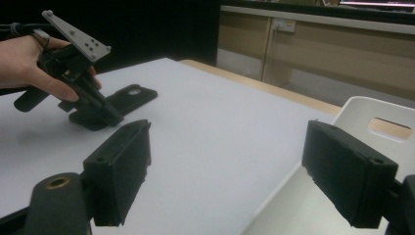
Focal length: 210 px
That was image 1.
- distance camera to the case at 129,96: 44.6 cm
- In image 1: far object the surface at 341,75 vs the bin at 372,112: the surface at 341,75
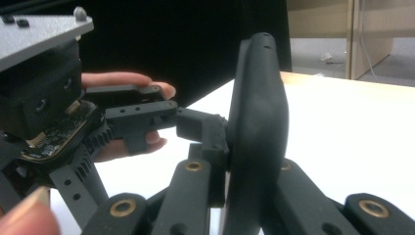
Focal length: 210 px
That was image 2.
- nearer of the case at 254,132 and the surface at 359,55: the case at 254,132
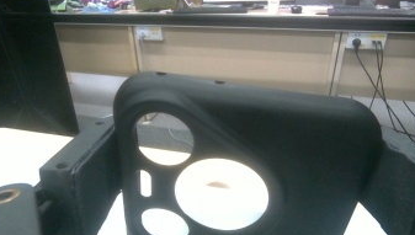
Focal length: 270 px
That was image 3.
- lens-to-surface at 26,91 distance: 139.2 cm
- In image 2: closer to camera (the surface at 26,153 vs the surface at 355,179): the surface at 26,153
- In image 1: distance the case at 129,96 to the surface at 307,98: 41.5 cm
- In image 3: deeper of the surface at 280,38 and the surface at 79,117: the surface at 79,117
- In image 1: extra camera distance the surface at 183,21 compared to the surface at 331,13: 61.1 cm
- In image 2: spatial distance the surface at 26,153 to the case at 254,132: 12.2 cm
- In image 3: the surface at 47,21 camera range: 120.6 cm
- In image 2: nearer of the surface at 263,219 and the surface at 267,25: the surface at 263,219
